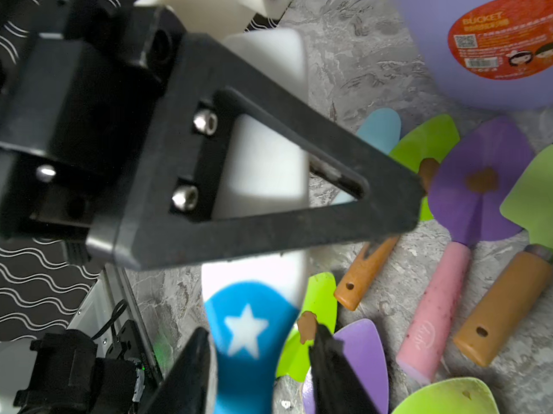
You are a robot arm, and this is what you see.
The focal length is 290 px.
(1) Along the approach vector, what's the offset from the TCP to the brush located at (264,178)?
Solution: 1.8 centimetres
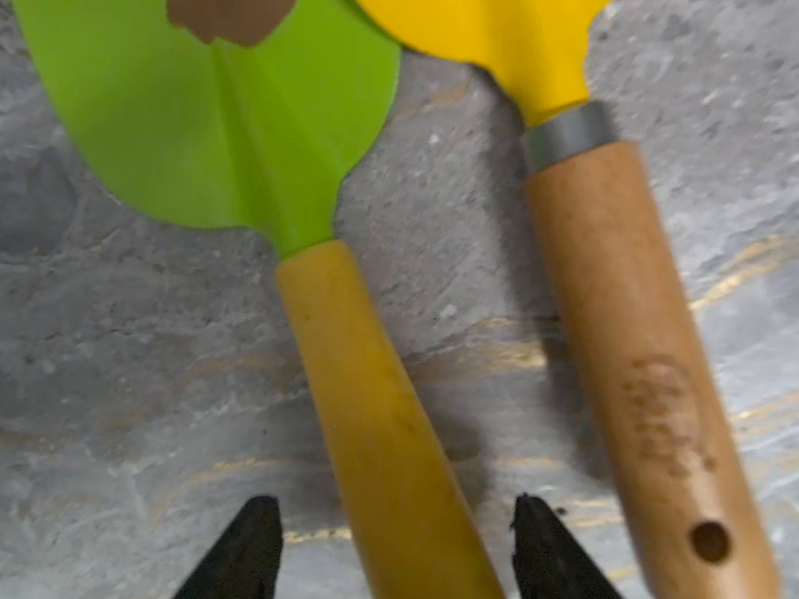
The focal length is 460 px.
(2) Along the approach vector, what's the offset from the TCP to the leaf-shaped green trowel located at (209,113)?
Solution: 4.3 centimetres
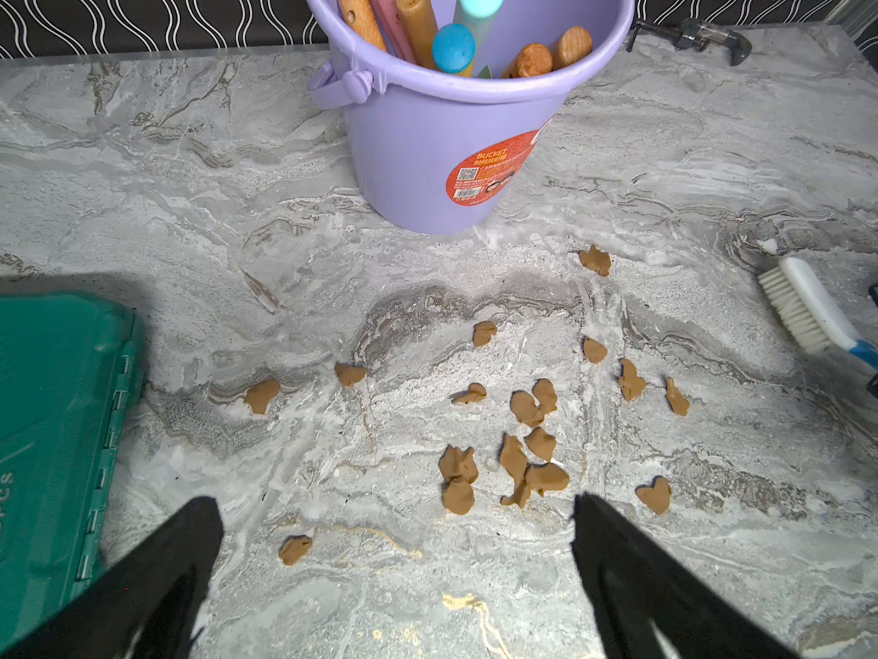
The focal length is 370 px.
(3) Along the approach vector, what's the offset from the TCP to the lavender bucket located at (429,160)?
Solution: 20.9 centimetres
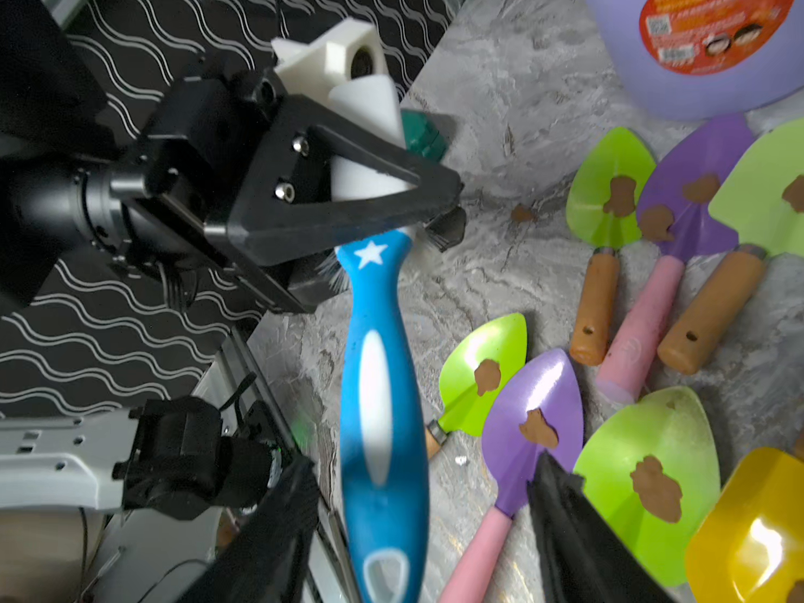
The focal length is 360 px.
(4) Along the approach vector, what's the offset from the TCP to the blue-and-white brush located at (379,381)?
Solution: 1.6 centimetres
